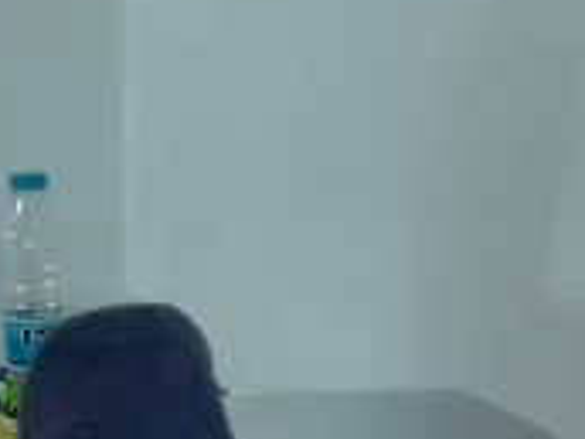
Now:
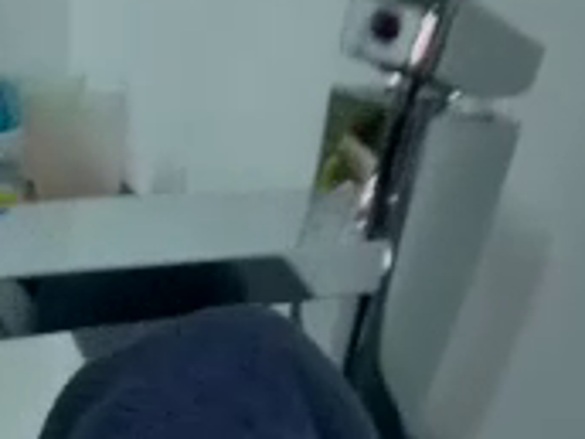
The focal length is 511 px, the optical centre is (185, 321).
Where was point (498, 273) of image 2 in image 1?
out of view
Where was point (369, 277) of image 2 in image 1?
out of view
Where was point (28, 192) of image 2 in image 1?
hidden
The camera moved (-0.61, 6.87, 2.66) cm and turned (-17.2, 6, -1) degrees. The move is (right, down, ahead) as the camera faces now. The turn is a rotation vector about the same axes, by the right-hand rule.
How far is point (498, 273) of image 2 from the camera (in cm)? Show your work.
In image 1: out of view, so can't triangulate
Estimated depth: about 18.3 cm
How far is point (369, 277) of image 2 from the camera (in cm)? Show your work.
In image 1: out of view, so can't triangulate
Estimated depth: about 12.9 cm
